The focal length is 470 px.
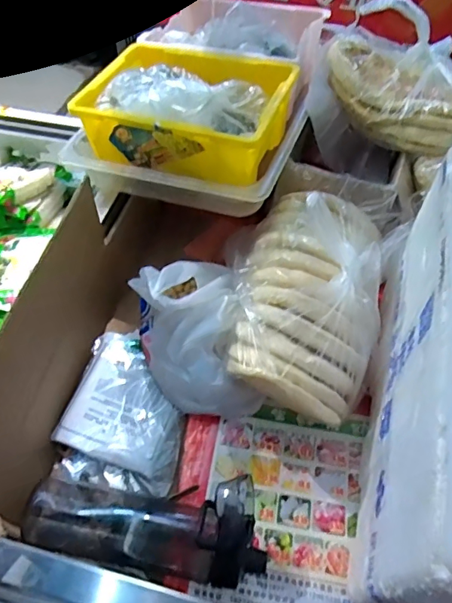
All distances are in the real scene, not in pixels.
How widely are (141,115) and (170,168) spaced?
8.9 cm

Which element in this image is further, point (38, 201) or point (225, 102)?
point (38, 201)

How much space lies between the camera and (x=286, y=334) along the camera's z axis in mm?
550

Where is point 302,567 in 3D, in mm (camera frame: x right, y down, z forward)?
(87, 304, 540)

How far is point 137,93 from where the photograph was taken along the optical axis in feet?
2.205

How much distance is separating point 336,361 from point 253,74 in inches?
17.30

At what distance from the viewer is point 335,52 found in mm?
758

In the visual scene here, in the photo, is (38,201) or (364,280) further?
(38,201)

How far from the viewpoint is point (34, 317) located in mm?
527

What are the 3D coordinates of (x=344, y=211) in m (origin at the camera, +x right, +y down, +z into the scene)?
(0.160, -0.122, 0.640)

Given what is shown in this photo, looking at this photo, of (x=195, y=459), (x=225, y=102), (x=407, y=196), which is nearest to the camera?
(x=195, y=459)

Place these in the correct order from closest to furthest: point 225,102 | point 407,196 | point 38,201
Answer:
point 225,102, point 407,196, point 38,201

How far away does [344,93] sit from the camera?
0.763 meters

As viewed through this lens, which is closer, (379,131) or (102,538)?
(102,538)

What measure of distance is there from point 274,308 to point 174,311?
0.126m

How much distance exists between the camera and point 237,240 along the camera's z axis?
69.5 cm

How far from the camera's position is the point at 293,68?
0.682 meters

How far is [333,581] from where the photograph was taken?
531 mm

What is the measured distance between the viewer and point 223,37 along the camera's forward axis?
78.9 cm

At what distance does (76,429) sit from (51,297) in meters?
0.180

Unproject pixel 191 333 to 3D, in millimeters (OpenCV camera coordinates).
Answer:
(-44, 41, 600)

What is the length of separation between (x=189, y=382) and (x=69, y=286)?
19.7cm

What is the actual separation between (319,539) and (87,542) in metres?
0.270
